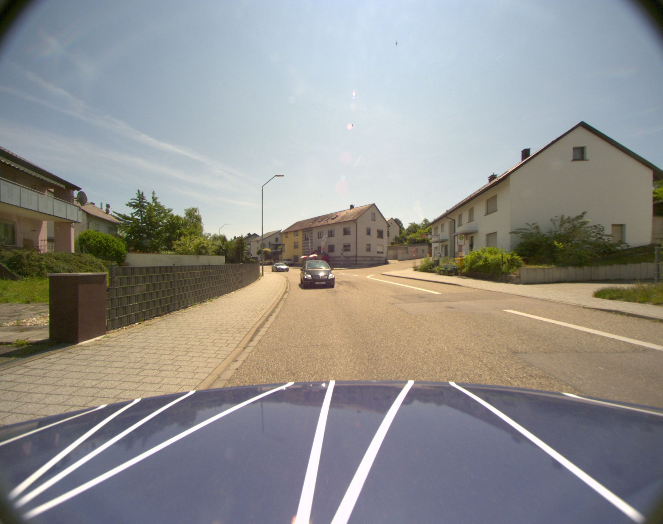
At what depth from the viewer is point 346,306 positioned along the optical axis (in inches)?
328

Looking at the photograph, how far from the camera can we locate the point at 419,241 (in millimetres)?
58023

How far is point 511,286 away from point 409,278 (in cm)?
688

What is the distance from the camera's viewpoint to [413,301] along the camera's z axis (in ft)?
29.0

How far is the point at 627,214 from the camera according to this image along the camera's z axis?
48.5 feet

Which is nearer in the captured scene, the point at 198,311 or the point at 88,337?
the point at 88,337

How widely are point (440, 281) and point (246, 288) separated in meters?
11.5

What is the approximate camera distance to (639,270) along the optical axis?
1293 cm

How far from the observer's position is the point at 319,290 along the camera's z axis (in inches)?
519

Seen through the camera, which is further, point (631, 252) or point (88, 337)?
point (631, 252)

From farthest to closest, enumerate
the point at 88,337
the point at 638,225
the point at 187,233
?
the point at 187,233 > the point at 638,225 > the point at 88,337

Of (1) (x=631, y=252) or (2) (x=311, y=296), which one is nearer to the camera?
(2) (x=311, y=296)

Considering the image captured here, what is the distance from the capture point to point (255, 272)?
16109mm

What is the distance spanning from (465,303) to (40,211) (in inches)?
904

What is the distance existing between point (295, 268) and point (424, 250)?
30773 millimetres

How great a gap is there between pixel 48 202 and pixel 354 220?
32004 millimetres

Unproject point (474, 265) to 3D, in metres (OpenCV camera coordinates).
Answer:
(9.08, 0.03, 14.93)

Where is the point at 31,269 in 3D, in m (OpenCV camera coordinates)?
(-14.96, 0.24, 11.57)

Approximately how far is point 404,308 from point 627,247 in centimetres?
1799

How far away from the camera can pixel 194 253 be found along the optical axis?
26865mm

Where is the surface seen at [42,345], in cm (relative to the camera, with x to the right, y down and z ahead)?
(-512, 142, 410)

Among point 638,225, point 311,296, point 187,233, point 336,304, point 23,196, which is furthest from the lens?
point 187,233

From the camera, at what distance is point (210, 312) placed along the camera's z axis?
6931mm
